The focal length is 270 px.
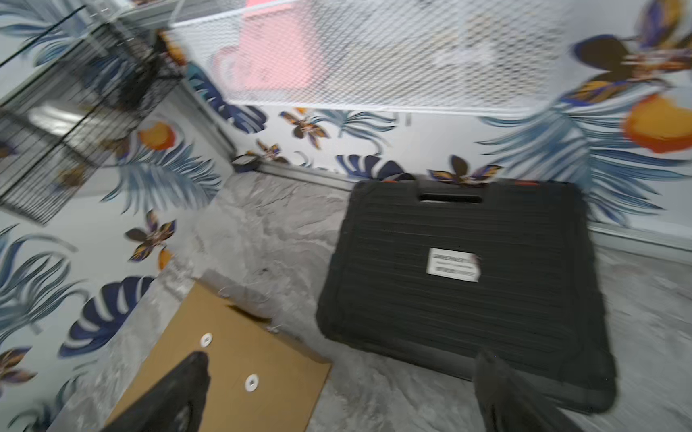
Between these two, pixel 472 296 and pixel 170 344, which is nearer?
pixel 472 296

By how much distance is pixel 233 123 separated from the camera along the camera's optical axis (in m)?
0.74

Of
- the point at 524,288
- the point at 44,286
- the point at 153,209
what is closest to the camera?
the point at 524,288

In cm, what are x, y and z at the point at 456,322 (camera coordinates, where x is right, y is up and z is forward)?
(14.7, -13.3, 36.5)

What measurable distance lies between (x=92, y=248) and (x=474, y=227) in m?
0.81

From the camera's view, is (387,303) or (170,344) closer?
(387,303)

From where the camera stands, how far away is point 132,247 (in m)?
0.69

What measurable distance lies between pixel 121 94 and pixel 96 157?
0.14 metres

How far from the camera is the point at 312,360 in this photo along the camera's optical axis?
46.6 cm

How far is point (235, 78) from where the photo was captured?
1.134ft

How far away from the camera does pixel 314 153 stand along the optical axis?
68.7 cm

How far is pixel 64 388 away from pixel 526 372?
0.93 meters

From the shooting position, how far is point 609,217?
17.46 inches

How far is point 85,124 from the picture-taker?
435mm

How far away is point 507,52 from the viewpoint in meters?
0.21

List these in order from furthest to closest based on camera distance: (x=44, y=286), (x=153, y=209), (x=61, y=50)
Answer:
(x=153, y=209) > (x=44, y=286) > (x=61, y=50)

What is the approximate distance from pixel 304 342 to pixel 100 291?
540 millimetres

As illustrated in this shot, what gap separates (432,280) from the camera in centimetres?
40.2

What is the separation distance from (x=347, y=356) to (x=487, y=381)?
40.7cm

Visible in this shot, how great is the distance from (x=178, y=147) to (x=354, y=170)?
0.49 m

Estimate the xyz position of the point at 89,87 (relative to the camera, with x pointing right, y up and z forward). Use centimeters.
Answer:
(-51.3, 23.9, 53.2)

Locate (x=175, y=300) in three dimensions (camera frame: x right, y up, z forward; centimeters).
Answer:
(-40.2, -18.6, 63.4)
